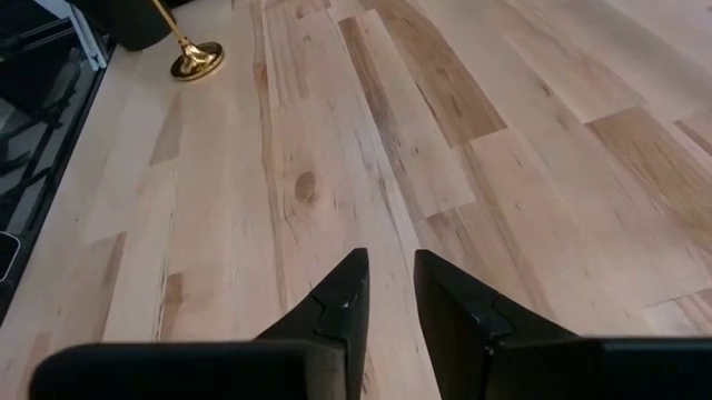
**Which is nearest the camera out of the point at (344, 33) and the point at (395, 128)?**
the point at (395, 128)

**I need to know: is the point at (303, 186) over 60 centimetres from the camera?**
no

**Estimate how far from the lens the point at (456, 353) is.**
about 7.3 centimetres

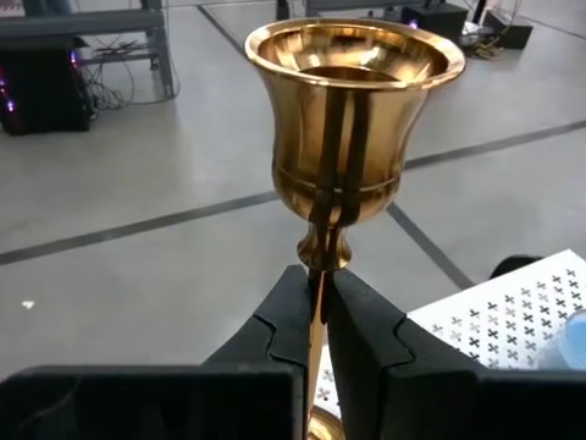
**Which is nearest the camera out of the point at (363, 236) and the point at (230, 160)?**
the point at (363, 236)

**I need to know: is the point at (151, 335) over 250 centimetres from the camera?**
no

**Estimate how far from the lens the point at (166, 223) is.**
about 193.7 centimetres

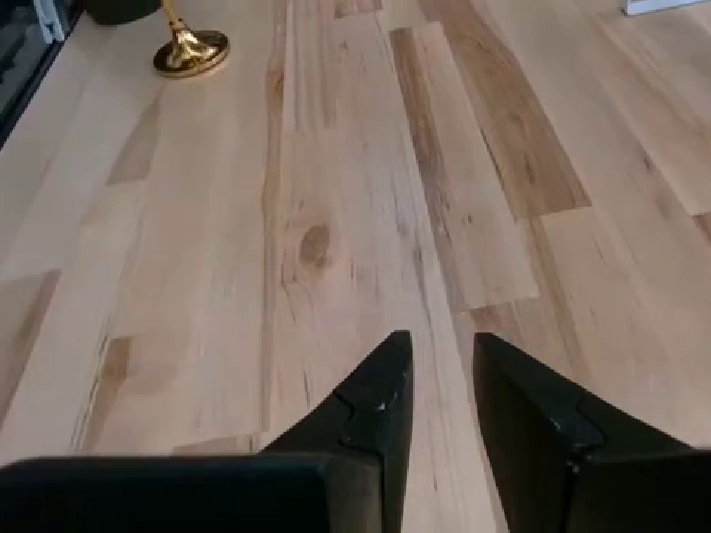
**Which is nearest the camera out of the point at (707, 390) and the point at (177, 190)?**
the point at (707, 390)

**I need to know: is the point at (265, 234) over 54 centimetres from the camera?**
no

**Estimate how far from the lens the point at (6, 308) is.**
about 29.8 centimetres

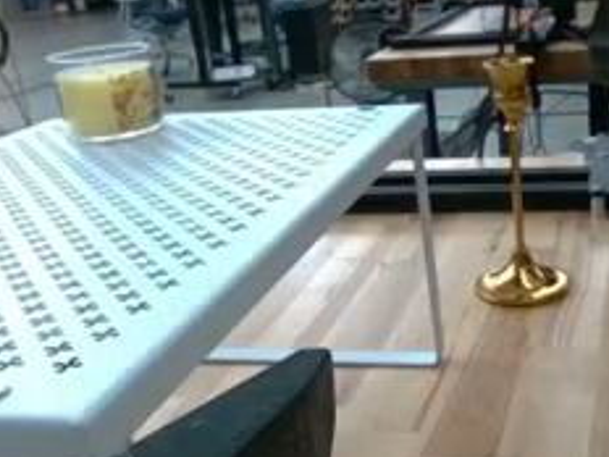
**Which is nearest the camera out of the point at (85, 261) and the point at (447, 358)?**
the point at (85, 261)

**I need to know: is the point at (250, 203) over 70 centimetres from the camera?**
no

**Estimate how far from the lens the point at (171, 145) is.**
about 45.3 centimetres

